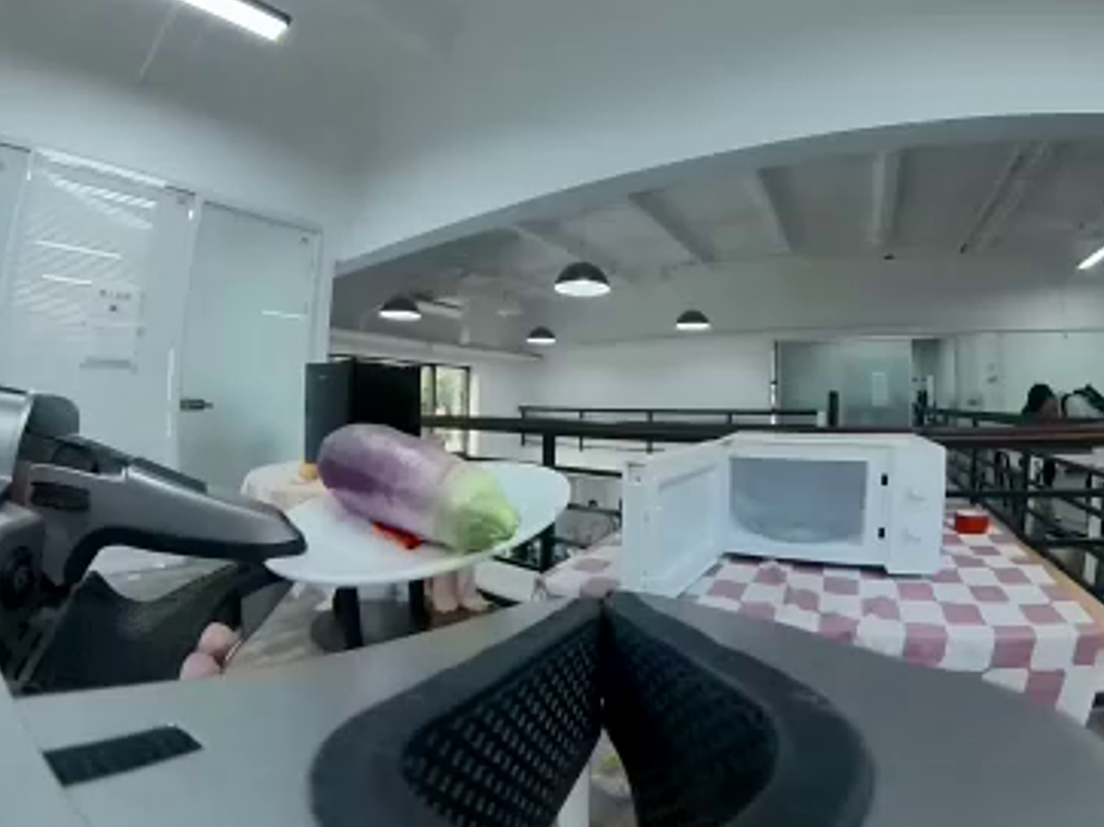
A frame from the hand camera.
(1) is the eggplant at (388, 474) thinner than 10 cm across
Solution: Yes
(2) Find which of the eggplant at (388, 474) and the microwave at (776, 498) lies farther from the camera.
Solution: The microwave
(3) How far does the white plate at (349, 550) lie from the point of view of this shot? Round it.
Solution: ~19 cm
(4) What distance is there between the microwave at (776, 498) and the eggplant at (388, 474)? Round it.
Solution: ~93 cm
